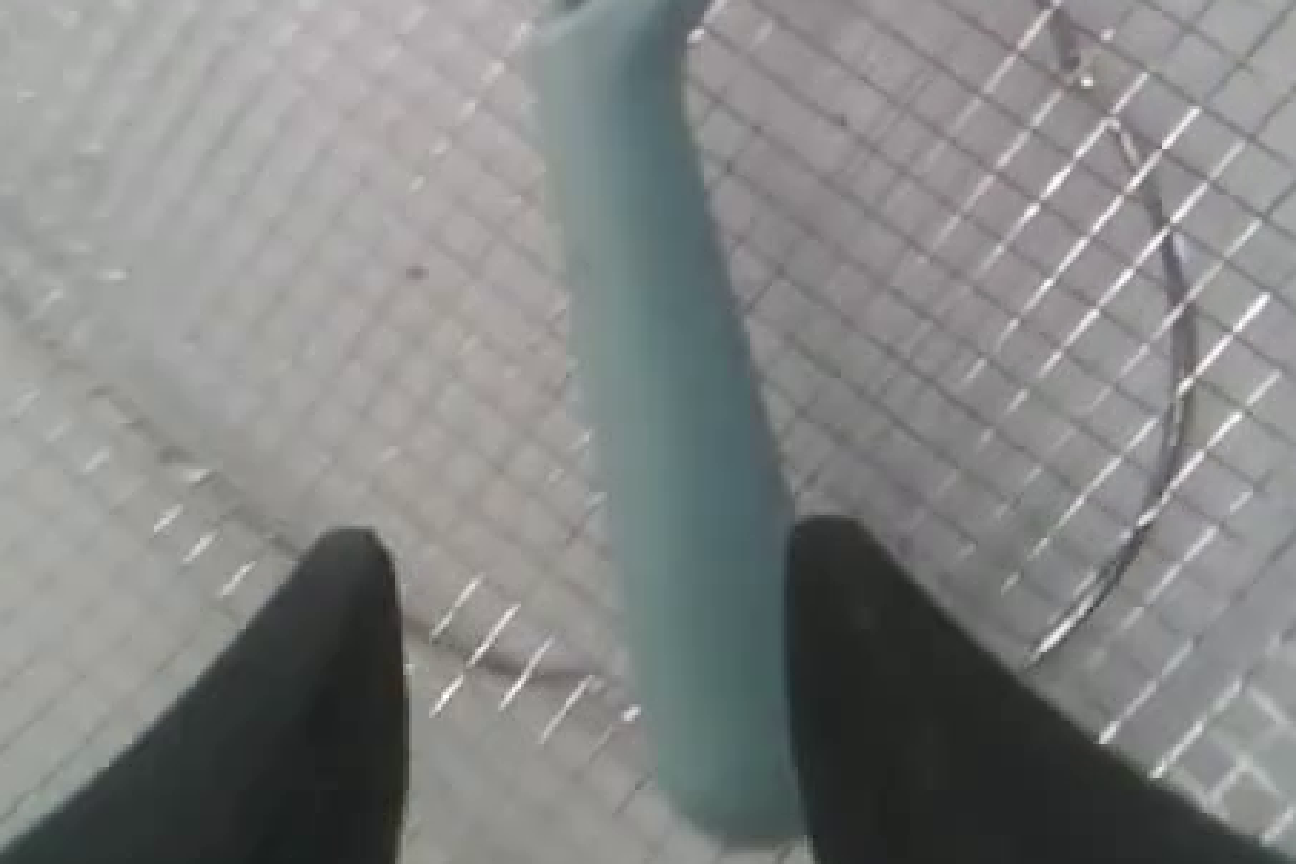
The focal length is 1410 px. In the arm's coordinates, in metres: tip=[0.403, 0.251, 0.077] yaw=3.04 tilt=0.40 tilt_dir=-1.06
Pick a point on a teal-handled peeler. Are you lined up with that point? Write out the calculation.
Teal-handled peeler: pixel (656, 333)
Going straight down, the gripper lands at: (637, 589)
Error right in the image ≈ 0.001 m
Error up in the image ≈ 0.026 m
Image right, in the arm's axes = (cos(yaw), sin(yaw)) = (cos(3.04), sin(3.04)) = (-0.995, 0.101)
Image up, in the arm's axes = (-sin(yaw), cos(yaw)) = (-0.101, -0.995)
Move = error right × image right + error up × image up = 0.001 × (-0.995, 0.101) + 0.026 × (-0.101, -0.995) = (-0.004, -0.026) m
Goal = tip + move = (0.403, 0.251) + (-0.004, -0.026) = (0.399, 0.225) m
Length of the move = √((-0.004)² + (-0.026)²) = 0.026 m
Lined up (within 0.02 m)? 0.026 ≥ 0.02, so no
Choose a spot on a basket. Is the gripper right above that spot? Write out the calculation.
Basket: pixel (84, 78)
Going straight down, the gripper lands at: (637, 589)
Error right in the image ≈ -0.085 m
Error up in the image ≈ 0.058 m
Image right, in the arm's axes = (cos(yaw), sin(yaw)) = (cos(3.04), sin(3.04)) = (-0.995, 0.101)
Image up, in the arm's axes = (-sin(yaw), cos(yaw)) = (-0.101, -0.995)
Move = error right × image right + error up × image up = -0.085 × (-0.995, 0.101) + 0.058 × (-0.101, -0.995) = (0.079, -0.066) m
Goal = tip + move = (0.403, 0.251) + (0.079, -0.066) = (0.482, 0.185) m
Length of the move = √(0.079² + (-0.066)²) = 0.103 m
Lined up (within 0.02 m)? 0.103 ≥ 0.02, so no
